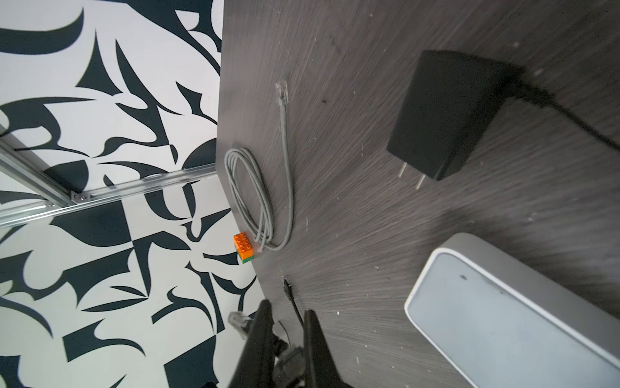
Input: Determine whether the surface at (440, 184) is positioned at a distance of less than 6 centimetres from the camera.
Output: nope
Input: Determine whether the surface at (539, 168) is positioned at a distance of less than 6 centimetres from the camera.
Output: nope
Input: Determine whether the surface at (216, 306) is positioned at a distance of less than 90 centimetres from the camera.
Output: yep
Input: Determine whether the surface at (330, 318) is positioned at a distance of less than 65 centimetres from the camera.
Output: yep
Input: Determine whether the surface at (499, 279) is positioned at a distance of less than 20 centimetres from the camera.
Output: yep
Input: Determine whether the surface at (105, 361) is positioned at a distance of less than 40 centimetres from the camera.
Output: nope
